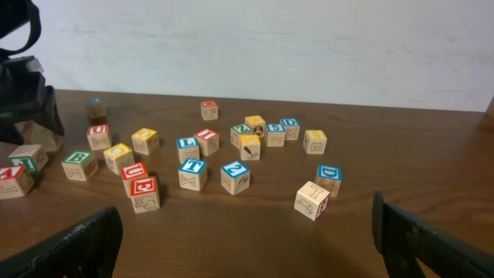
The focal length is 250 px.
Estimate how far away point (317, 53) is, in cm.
55.6
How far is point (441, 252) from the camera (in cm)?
6.6
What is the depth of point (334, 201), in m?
0.335
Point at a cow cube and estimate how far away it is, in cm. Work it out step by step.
Position in the image: (16, 180)
Endpoints: (13, 166), (17, 196)
Size in pixels = sqrt((17 - 13)^2 + (196 - 166)^2) = 30 px
True size ≈ 3.9 cm
Distance from the camera = focal length * true size / size in pixels = 250 * 3.9 / 30 = 32.5 cm
